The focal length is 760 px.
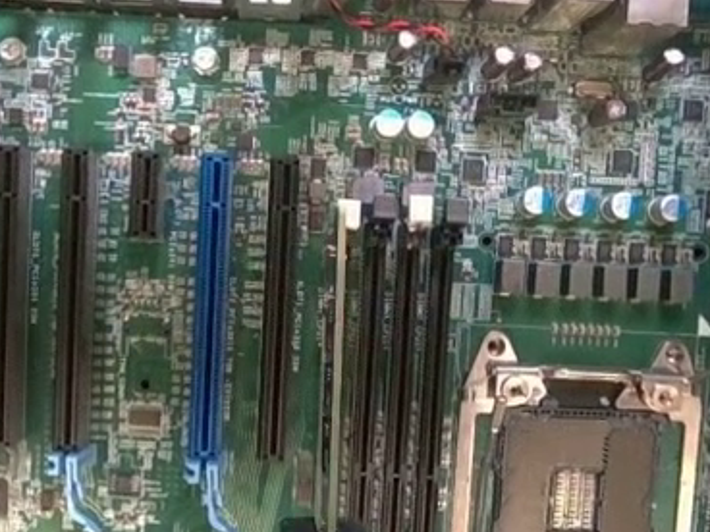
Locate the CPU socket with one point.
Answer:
[573, 500]

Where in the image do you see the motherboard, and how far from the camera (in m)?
(128, 384), 0.223 m

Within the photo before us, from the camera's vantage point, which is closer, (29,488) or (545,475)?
(29,488)

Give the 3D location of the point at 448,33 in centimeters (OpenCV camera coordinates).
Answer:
(2.7, -6.9, 23.8)

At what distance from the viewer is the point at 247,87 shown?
231 mm

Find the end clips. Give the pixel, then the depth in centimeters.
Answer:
[381,209], 21.6 centimeters

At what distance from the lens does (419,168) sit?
236mm

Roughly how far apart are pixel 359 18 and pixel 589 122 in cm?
7.6

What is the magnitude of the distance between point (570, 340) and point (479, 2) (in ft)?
0.34

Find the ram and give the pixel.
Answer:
(336,363)

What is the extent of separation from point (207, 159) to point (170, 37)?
0.133ft

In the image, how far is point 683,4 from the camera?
0.22 metres

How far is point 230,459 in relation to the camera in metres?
0.23

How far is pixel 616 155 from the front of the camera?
24.4 cm

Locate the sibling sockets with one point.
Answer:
(438, 411)

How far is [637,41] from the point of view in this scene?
0.23 m

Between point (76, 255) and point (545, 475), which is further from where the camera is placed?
point (545, 475)

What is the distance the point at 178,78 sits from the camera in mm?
228

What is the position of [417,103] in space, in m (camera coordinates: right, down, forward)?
(0.018, -0.049, 0.237)

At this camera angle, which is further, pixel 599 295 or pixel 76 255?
pixel 599 295

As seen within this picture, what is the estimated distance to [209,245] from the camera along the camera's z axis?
21.7cm

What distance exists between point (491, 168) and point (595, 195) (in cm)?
3.3
